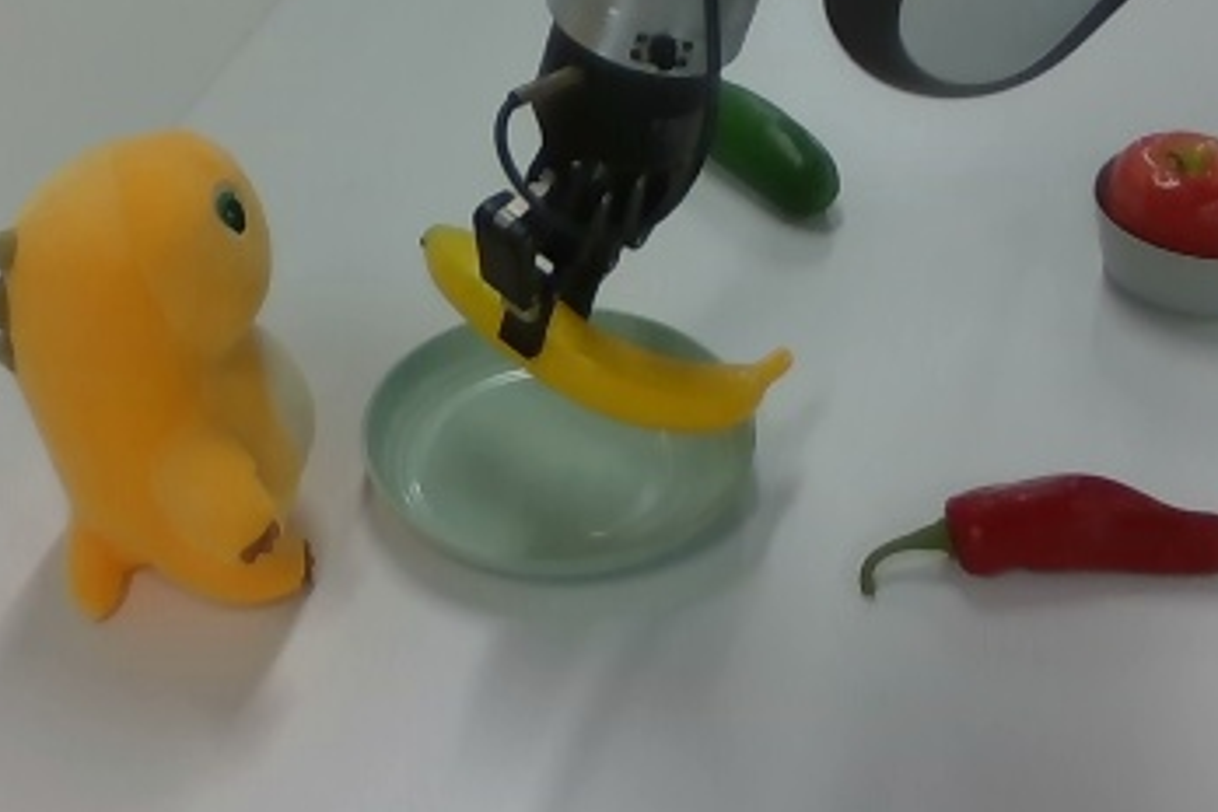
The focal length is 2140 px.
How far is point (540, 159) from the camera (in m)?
0.931
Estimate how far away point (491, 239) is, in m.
0.935
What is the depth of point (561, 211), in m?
0.940
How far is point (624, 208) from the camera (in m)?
0.972
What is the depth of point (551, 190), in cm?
92.8
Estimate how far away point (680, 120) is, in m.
0.910
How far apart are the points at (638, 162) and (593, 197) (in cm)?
3.6
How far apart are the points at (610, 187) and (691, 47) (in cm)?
9.6
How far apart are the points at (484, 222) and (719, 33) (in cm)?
13.3
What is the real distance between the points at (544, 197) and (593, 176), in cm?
2.5
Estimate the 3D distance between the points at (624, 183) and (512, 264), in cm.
7.0
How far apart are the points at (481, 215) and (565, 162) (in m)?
0.043
